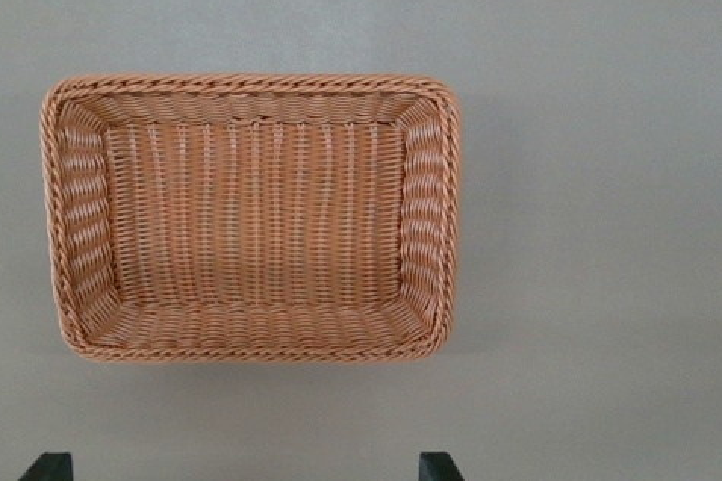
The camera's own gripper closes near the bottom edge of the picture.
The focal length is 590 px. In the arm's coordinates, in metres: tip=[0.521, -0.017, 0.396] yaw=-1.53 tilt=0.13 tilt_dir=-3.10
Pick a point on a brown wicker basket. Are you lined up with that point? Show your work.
Brown wicker basket: pixel (241, 215)
Spot straight below the gripper: (273, 220)
Offset right in the image ≈ -0.029 m
Offset up in the image ≈ 0.005 m
Image right, in the arm's axes = (cos(yaw), sin(yaw)) = (cos(-1.53), sin(-1.53)) = (0.041, -0.999)
Image up, in the arm's axes = (-sin(yaw), cos(yaw)) = (0.999, 0.041)
Move = offset right * image right + offset up * image up = -0.029 * (0.041, -0.999) + 0.005 * (0.999, 0.041) = (0.004, 0.029) m
New position = tip + move = (0.521, -0.017) + (0.004, 0.029) = (0.525, 0.012) m
Distance to move = sqrt(0.004^2 + 0.029^2) = 0.029 m
Lined up (within 0.02 m)? 0.029 >= 0.02, so no
